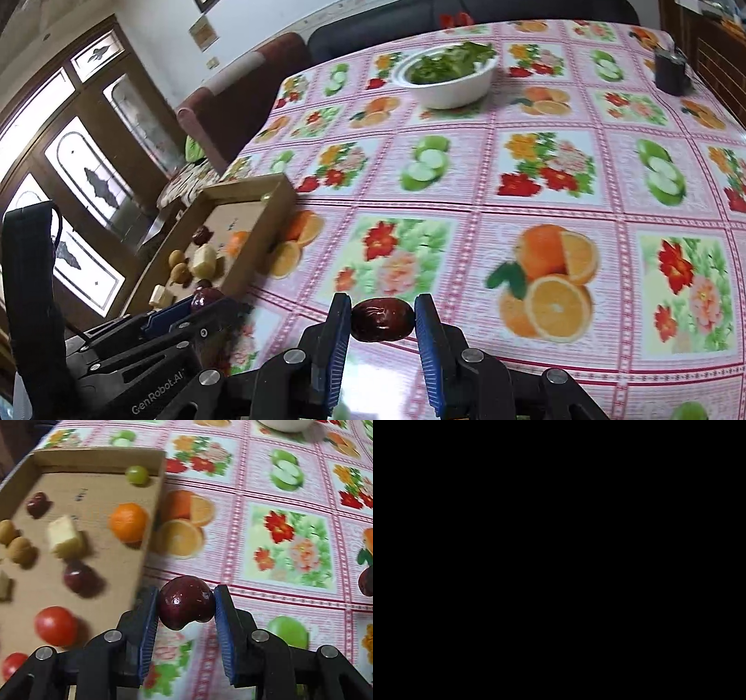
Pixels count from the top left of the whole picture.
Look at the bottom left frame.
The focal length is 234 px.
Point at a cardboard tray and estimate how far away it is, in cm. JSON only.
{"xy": [99, 458], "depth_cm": 26.9}
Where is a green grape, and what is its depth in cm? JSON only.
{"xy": [137, 474], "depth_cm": 26.0}
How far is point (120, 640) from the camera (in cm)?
7.5
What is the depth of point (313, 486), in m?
0.269
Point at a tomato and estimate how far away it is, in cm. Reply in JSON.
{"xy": [56, 626], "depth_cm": 13.9}
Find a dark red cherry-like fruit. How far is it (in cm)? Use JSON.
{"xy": [185, 605], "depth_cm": 10.6}
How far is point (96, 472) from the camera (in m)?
0.285
